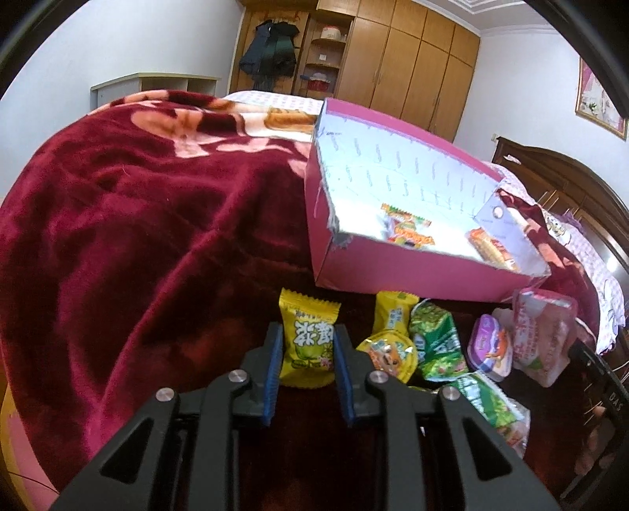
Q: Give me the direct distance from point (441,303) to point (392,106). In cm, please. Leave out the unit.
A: 294.6
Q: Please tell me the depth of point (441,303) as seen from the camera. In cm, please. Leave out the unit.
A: 17.8
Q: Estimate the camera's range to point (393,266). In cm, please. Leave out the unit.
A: 14.2
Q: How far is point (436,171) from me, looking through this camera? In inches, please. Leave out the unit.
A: 9.8
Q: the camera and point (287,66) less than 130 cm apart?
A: Nope
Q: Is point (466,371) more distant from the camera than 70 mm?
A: Yep
